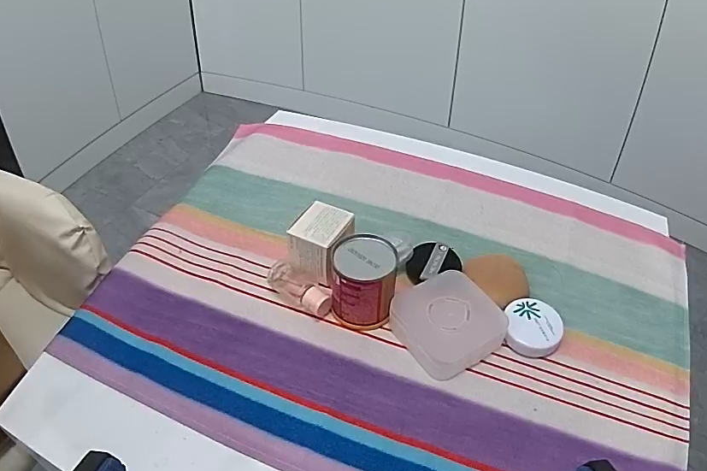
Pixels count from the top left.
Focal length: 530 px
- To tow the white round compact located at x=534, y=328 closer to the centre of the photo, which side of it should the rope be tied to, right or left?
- Left
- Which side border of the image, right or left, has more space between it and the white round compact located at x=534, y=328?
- Left
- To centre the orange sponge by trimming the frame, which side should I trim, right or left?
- Left
